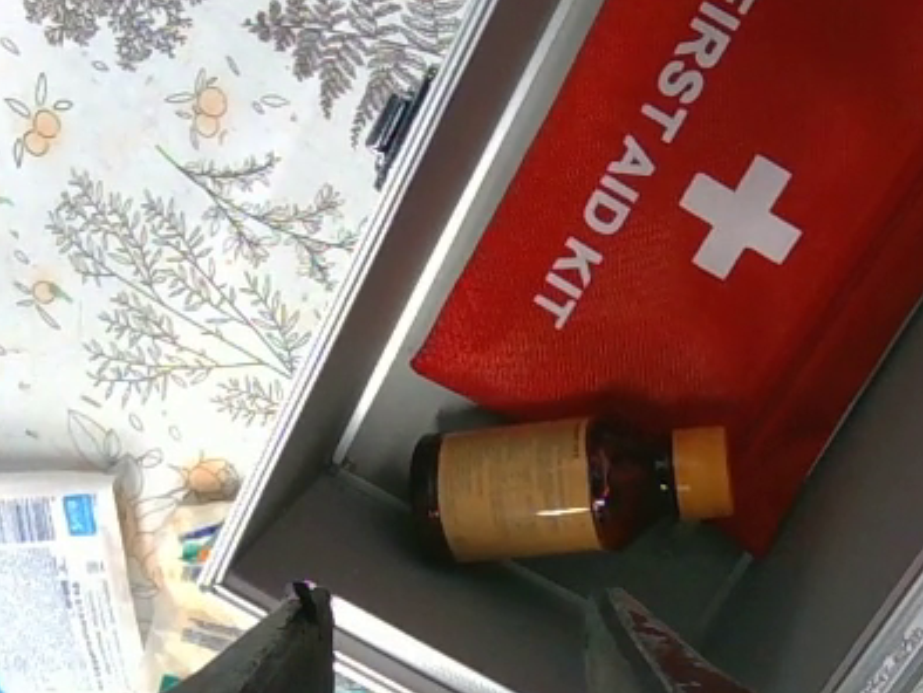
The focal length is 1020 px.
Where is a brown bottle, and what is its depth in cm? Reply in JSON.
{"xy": [561, 485], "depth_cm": 31.0}
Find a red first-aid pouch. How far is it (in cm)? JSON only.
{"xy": [830, 66], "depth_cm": 29.2}
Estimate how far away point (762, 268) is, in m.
0.31
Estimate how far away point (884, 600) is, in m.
0.25
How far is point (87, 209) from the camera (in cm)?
35.9
